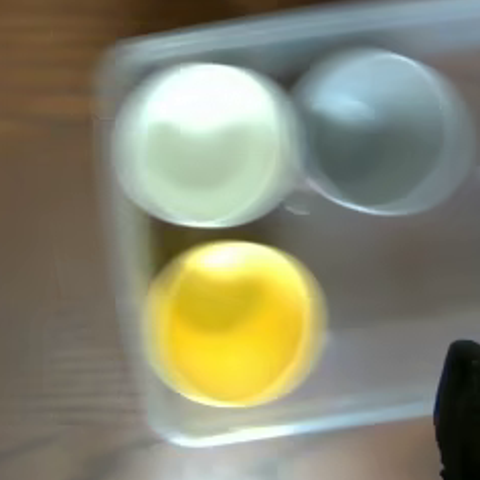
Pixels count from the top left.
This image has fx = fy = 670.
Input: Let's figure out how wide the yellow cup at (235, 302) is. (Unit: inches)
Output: 3.4 in.
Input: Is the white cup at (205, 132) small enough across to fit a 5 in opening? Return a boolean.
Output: True
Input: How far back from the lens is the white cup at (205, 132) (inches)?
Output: 12.8 in.
